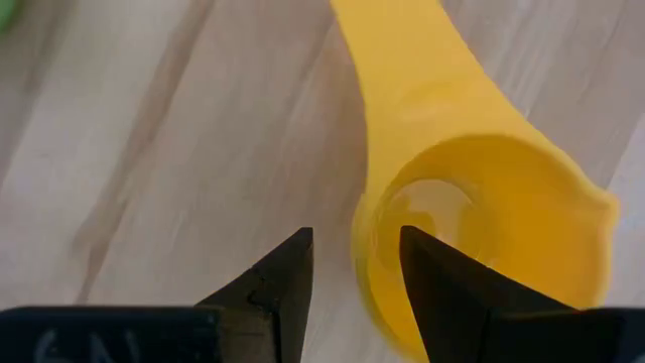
end effector lateral offset to the small yellow measuring cup near (484, 237) (centimeters; positive means right) = 5.4
forward reach from fingertips to the small yellow measuring cup near (484, 237) (centimeters) = 1.8
